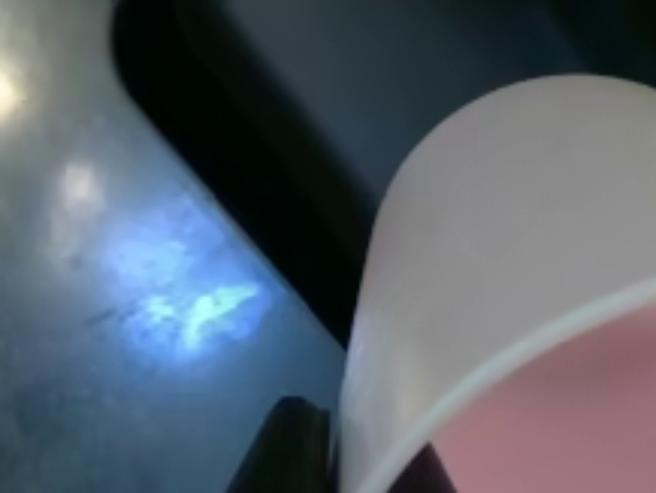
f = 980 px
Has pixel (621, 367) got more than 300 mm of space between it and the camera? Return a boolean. false
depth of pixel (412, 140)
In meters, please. around 0.222 m
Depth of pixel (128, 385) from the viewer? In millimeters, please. around 244 mm
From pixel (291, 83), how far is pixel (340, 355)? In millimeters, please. around 70 mm
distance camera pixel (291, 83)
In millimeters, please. around 215 mm
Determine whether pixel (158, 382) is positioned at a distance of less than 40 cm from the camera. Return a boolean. true
